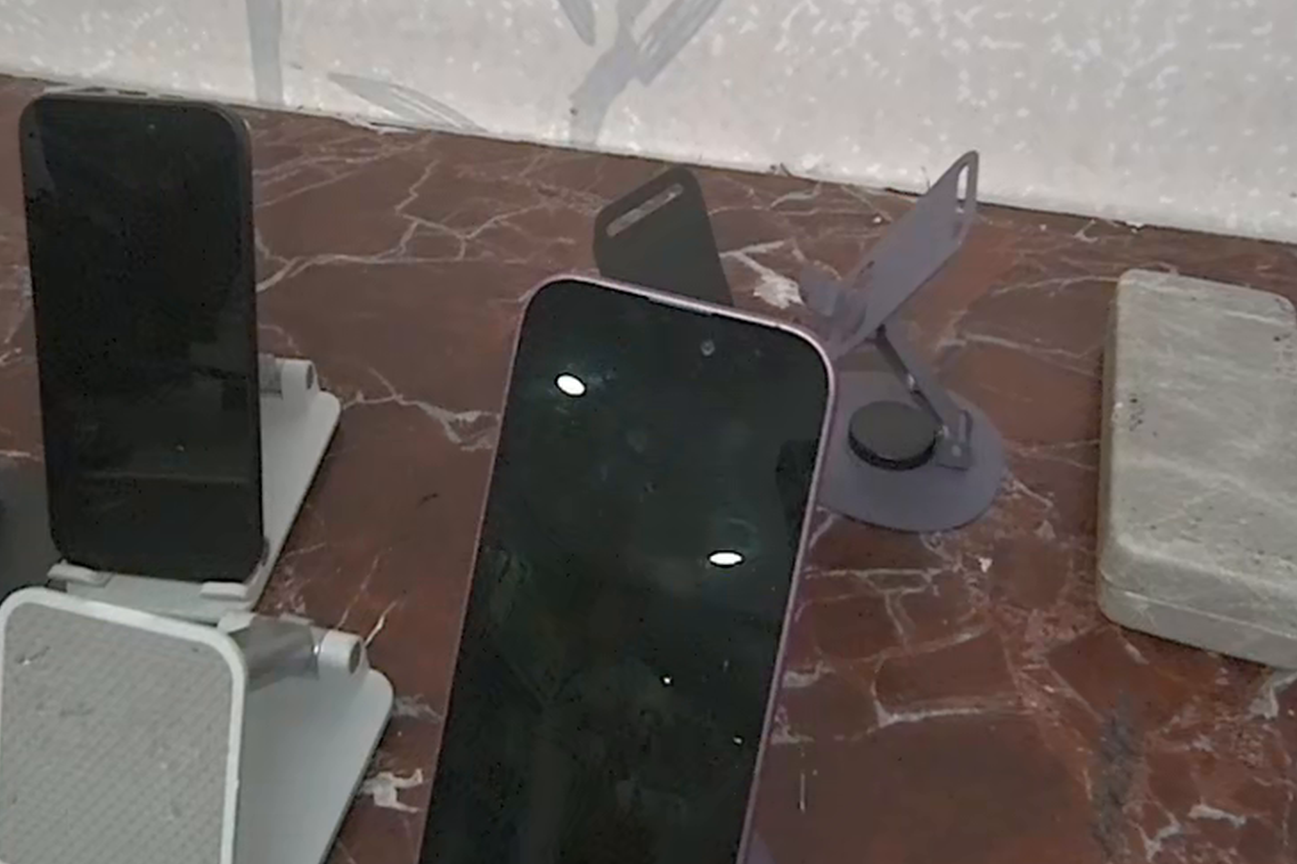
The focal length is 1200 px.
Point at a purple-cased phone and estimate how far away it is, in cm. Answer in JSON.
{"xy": [620, 663], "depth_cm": 25.6}
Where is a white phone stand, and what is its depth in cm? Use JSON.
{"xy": [138, 793], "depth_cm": 27.7}
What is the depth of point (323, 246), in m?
0.582
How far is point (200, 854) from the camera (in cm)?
27.6
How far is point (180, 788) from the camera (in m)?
0.275
